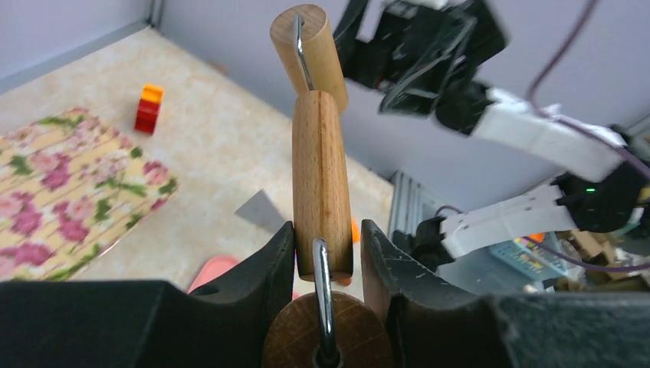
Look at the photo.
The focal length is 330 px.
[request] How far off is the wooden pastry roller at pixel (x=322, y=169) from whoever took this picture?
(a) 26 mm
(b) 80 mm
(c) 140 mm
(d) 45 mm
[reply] c
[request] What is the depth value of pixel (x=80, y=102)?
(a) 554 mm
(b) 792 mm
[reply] a
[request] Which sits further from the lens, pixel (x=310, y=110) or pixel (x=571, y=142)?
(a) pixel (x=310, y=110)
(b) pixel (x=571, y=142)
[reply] b
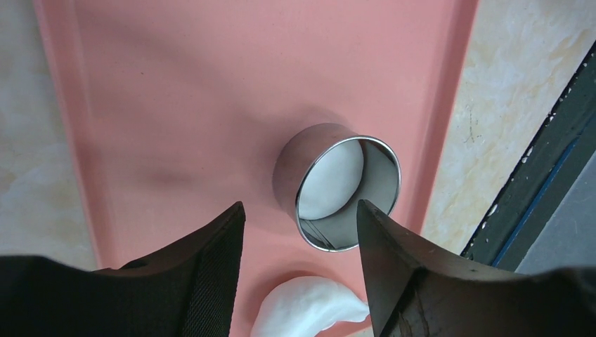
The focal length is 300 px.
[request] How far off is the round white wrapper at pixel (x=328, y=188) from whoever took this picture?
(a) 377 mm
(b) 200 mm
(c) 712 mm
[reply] b
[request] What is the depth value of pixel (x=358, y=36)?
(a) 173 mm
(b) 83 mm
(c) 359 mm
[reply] a
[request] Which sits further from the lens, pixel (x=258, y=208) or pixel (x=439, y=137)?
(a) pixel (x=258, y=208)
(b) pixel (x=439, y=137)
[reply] b
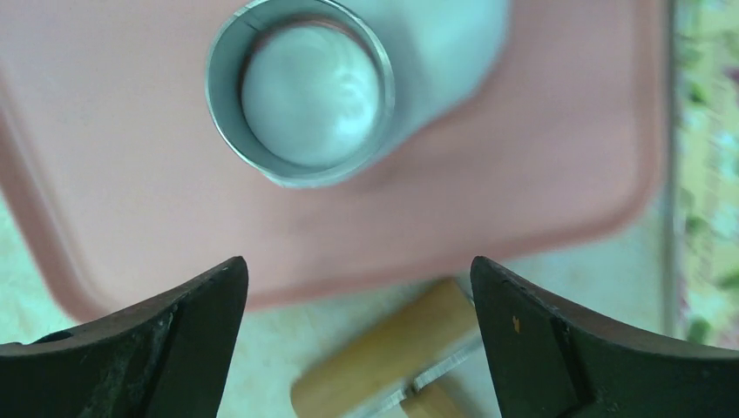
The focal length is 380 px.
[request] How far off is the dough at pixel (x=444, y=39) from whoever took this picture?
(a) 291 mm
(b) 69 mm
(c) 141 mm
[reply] c
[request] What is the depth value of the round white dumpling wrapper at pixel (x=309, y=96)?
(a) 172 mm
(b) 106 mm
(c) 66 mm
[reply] a
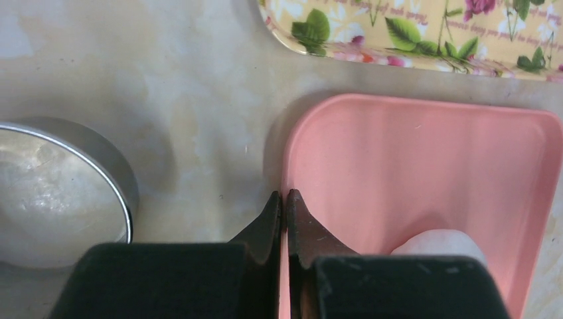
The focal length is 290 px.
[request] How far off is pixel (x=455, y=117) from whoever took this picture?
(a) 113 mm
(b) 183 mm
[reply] b
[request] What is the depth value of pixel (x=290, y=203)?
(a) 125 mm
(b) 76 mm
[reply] a
